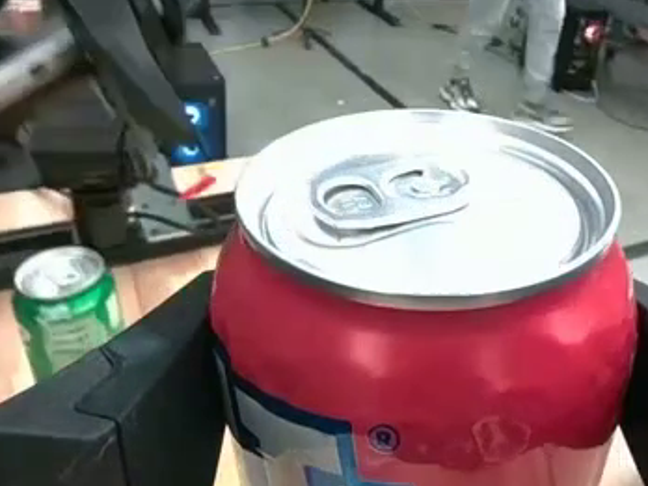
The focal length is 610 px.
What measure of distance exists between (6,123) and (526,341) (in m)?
0.23

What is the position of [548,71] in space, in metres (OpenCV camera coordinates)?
(1.201, -0.915, 3.091)

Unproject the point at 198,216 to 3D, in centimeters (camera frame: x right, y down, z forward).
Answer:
(-13.6, -3.0, 68.2)

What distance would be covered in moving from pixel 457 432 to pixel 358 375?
0.043ft

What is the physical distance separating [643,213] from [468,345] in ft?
8.33

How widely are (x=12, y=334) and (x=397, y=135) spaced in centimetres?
54.6

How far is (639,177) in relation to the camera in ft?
8.21

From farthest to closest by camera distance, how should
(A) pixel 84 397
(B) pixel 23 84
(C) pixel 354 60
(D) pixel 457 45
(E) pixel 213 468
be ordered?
(D) pixel 457 45 > (C) pixel 354 60 > (B) pixel 23 84 > (E) pixel 213 468 > (A) pixel 84 397

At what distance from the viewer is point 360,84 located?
3.34 meters

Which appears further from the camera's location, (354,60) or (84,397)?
(354,60)

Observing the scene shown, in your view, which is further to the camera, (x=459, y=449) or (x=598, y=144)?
(x=598, y=144)

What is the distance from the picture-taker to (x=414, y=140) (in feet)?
0.31

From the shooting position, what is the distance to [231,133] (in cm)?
278.8

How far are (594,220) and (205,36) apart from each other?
414.8cm

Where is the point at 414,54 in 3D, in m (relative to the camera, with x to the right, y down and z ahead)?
(0.587, -1.215, 3.809)

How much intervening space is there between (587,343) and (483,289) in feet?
0.05

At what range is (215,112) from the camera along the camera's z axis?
2031 mm

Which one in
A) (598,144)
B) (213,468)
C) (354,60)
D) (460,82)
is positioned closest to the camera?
(213,468)

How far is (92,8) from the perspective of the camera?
0.680ft

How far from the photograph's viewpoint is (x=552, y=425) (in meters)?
0.07

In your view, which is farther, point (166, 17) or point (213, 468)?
point (166, 17)

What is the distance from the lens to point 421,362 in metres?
0.07

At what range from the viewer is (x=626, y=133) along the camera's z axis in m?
2.88
